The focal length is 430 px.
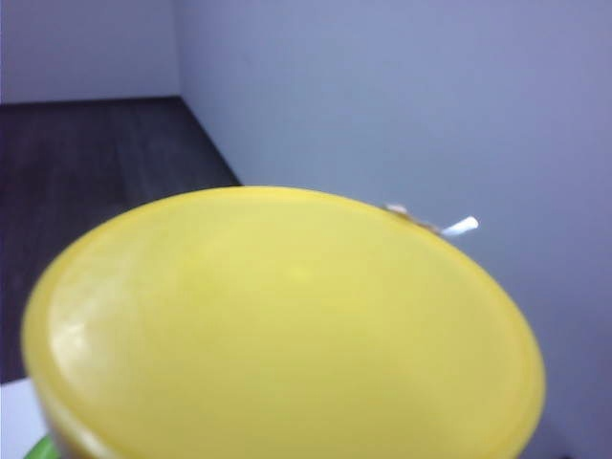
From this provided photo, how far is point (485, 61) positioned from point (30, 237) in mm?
1996

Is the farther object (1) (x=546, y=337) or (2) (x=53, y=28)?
(2) (x=53, y=28)

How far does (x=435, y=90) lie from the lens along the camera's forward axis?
2.358 feet

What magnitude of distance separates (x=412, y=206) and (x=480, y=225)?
0.171m

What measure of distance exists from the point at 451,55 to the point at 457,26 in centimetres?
4.2

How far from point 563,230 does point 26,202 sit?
2.385 metres

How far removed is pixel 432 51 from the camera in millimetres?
707

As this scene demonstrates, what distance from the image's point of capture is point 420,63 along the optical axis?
739 mm

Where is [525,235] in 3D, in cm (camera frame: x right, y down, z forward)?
(30.2, 1.1, 61.6)

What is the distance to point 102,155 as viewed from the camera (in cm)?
276.7

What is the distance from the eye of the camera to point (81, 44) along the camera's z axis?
2.880 m

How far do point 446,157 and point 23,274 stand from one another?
1687 mm

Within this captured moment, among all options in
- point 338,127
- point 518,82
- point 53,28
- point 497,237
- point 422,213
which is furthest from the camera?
point 53,28

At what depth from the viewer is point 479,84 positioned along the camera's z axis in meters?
0.636

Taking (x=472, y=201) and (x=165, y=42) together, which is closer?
(x=472, y=201)

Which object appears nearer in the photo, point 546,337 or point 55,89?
point 546,337

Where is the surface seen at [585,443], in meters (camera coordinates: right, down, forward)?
(0.379, 0.297, 0.599)

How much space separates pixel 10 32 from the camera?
8.849 feet

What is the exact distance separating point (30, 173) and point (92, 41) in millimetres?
1038

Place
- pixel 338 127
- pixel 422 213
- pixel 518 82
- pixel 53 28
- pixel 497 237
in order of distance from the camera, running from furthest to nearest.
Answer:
pixel 53 28, pixel 338 127, pixel 422 213, pixel 497 237, pixel 518 82

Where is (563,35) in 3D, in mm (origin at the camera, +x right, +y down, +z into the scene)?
(294, -224, 508)

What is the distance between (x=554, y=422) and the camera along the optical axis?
64.2 cm

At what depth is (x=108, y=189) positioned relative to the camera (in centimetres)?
238.0
